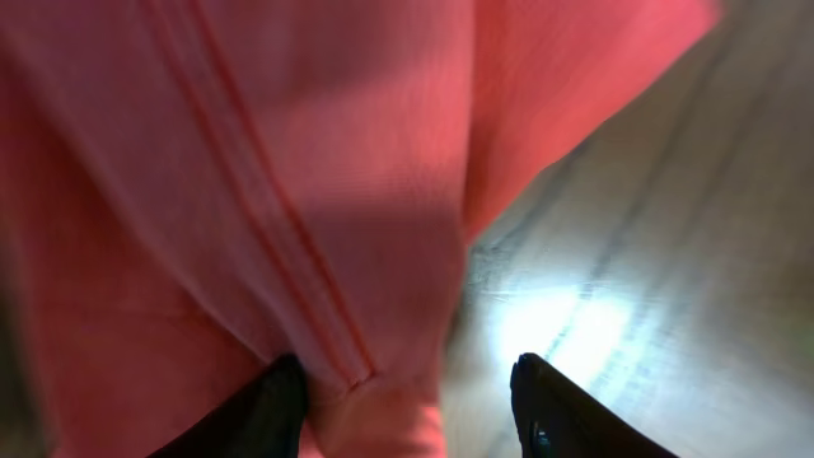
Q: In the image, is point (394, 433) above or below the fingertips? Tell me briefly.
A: Point (394, 433) appears below the fingertips in the image.
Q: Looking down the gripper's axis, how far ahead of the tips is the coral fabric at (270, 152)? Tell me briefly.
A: Close to 1.9 cm.
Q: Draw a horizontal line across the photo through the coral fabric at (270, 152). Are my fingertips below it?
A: Yes.
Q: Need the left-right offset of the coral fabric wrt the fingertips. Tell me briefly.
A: I'd say 3.0 cm to the left.
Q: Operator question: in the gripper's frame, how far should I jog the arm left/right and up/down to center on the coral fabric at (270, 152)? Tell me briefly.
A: Shift 3.0 cm to the left and 4.7 cm up.
